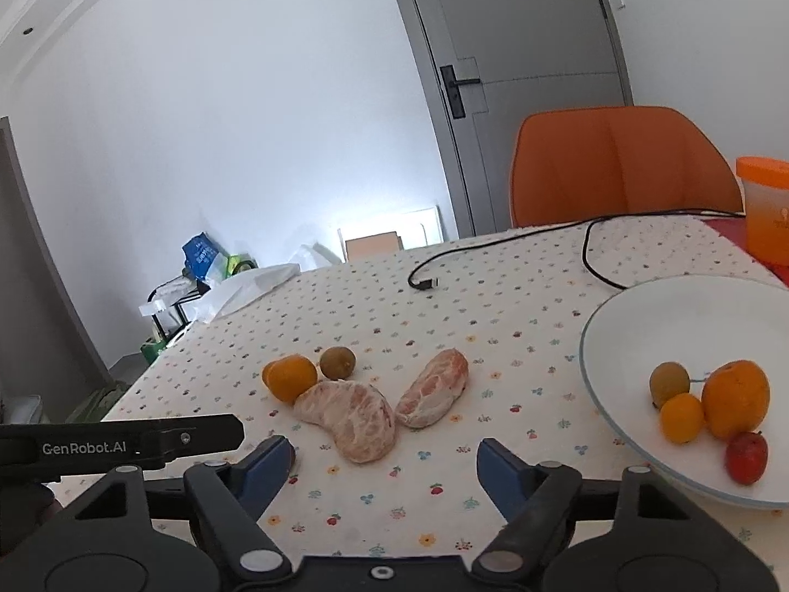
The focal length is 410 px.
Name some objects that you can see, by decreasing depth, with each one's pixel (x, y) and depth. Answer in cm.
- blue plastic package: [207, 263]; 181.1 cm
- white plastic bag: [307, 257]; 172.9 cm
- orange chair: [577, 164]; 64.2 cm
- white plastic bag: [238, 291]; 54.1 cm
- brown round fruit: [336, 363]; 31.7 cm
- orange fruit: [287, 378]; 29.9 cm
- brown round fruit: [669, 380]; 18.4 cm
- orange fruit: [681, 418]; 16.0 cm

